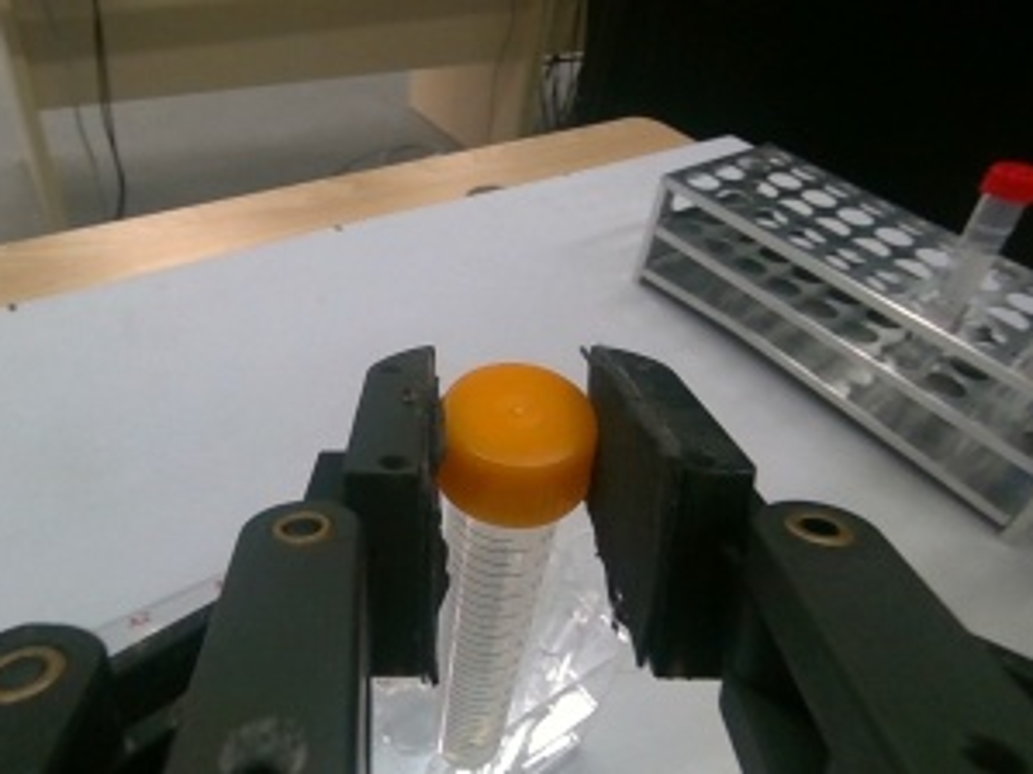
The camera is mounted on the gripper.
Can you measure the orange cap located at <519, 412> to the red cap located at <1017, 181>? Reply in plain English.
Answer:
Roughly 13.2in.
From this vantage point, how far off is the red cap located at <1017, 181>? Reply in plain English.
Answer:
Roughly 12.4in.
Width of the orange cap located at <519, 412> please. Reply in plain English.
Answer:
That'd be about 0.8in.
